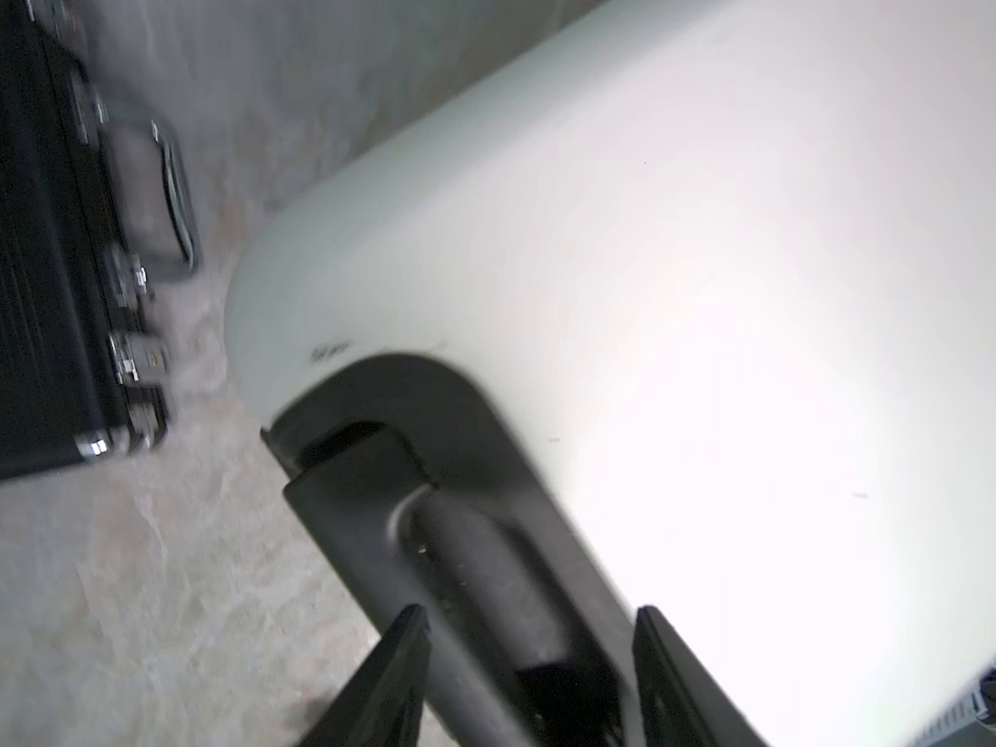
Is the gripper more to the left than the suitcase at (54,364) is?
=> Nope
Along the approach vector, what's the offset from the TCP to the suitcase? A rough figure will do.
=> Ignoring sideways offset, the suitcase is ahead of the fingertips along the gripper's pointing direction by 14 cm.
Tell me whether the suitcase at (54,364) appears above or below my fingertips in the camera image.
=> In the camera image, the suitcase at (54,364) is above the fingertips.
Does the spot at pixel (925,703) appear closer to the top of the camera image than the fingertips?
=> Nope.
